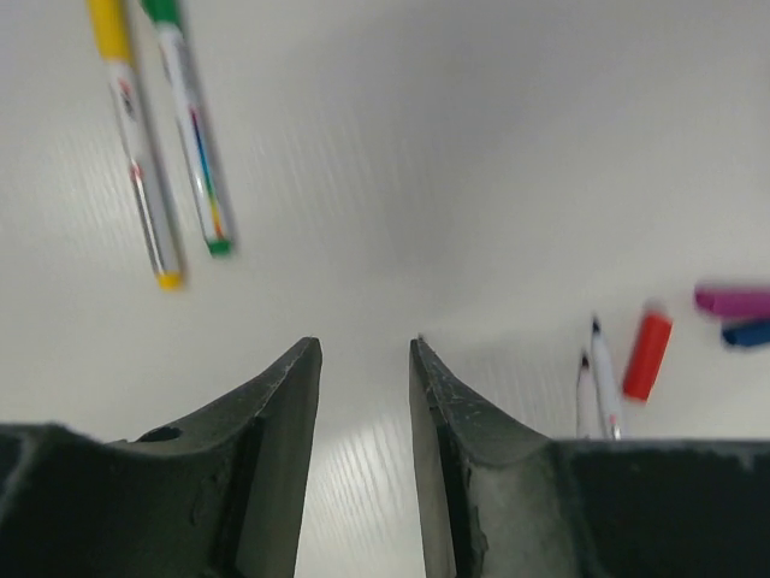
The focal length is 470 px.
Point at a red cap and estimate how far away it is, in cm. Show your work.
Position in the image: (653, 334)
Endpoints: (634, 397), (660, 312)
Apparent span = √((660 − 634)² + (397 − 312)²) = 89 px
Real span ≈ 4.2 cm
Depth = focal length × real span ÷ apparent span = 470 × 4.2 ÷ 89 = 22.2 cm
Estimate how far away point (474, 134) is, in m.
0.21
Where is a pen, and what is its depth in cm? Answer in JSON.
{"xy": [111, 33], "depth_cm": 19.9}
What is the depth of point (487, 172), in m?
0.21
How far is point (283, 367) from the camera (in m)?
0.11
